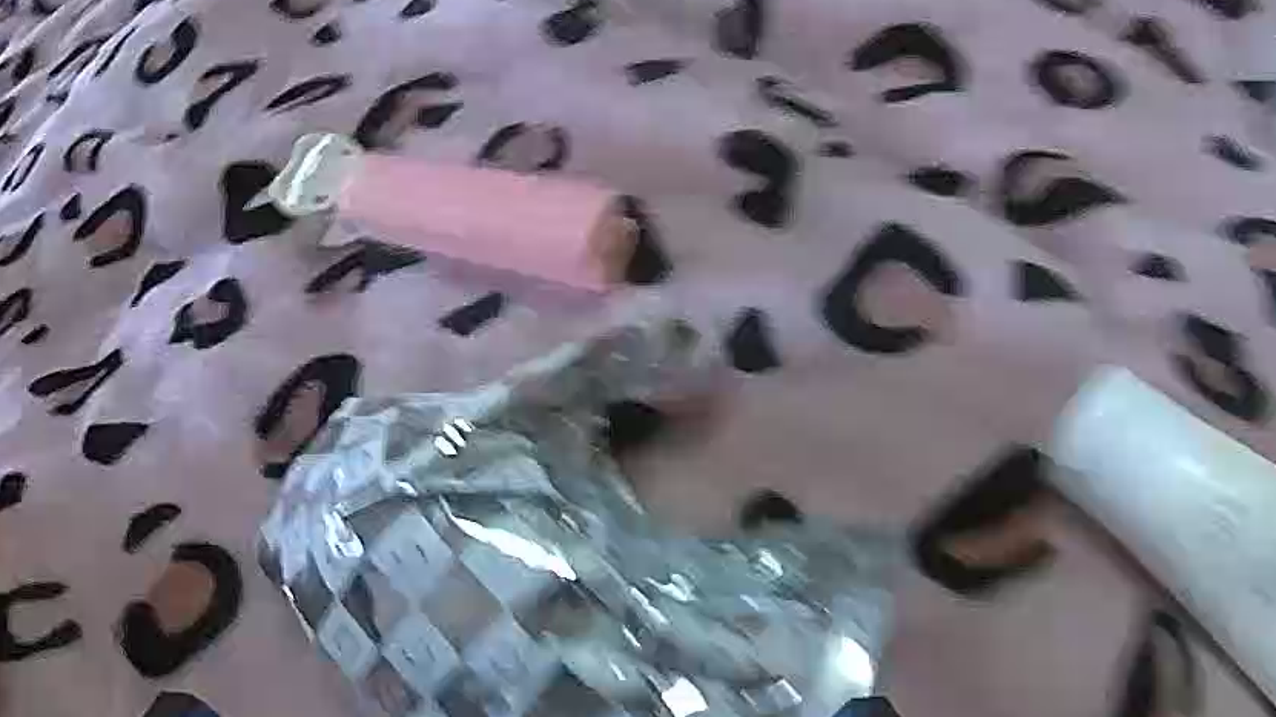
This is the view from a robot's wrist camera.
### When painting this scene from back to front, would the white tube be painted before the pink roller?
no

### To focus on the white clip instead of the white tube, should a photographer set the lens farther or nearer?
farther

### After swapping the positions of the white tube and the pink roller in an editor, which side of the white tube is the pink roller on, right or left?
right

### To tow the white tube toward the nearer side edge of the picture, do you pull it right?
yes

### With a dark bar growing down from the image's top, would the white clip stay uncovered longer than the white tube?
no

